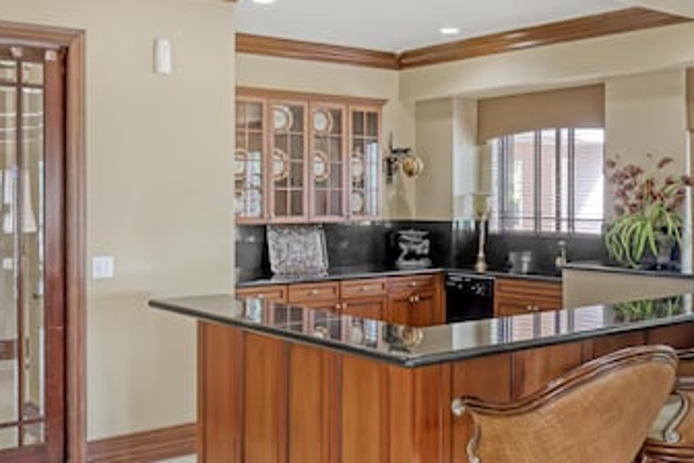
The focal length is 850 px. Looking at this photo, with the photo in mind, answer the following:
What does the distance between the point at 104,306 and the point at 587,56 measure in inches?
146

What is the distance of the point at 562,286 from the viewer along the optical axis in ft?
19.9

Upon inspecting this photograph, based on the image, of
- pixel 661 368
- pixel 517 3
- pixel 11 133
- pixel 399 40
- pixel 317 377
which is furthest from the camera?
pixel 399 40

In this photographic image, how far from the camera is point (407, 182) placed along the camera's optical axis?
25.2 ft

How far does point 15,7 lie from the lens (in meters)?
4.19

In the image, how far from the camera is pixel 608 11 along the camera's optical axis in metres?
5.67

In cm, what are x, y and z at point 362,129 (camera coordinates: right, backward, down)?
(14, -732, -89)

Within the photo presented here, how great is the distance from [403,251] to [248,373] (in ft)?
13.3

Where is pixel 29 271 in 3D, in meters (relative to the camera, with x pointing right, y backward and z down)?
(-1.63, -4.40, 0.20)

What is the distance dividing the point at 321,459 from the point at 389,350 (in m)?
0.82

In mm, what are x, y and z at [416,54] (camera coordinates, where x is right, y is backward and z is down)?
(598, -7242, -1526)

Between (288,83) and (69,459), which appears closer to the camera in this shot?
(69,459)

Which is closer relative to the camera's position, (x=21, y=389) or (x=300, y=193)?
(x=21, y=389)

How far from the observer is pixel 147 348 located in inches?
185

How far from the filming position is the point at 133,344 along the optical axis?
463cm

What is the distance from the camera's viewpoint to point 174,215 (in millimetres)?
4750

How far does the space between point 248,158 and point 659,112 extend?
3030 mm

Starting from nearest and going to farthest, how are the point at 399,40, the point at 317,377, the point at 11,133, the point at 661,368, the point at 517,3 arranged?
1. the point at 661,368
2. the point at 317,377
3. the point at 11,133
4. the point at 517,3
5. the point at 399,40

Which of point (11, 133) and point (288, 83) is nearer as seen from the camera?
point (11, 133)

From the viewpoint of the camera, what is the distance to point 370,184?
24.3ft

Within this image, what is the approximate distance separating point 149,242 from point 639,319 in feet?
8.60

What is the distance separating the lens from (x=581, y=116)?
650 centimetres

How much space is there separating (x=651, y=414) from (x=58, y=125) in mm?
3195
